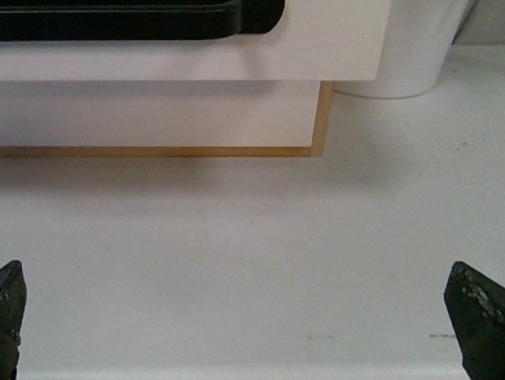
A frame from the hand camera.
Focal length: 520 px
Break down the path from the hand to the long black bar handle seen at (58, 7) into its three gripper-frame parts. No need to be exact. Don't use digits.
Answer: Left: six centimetres; up: one centimetre; forward: fifteen centimetres
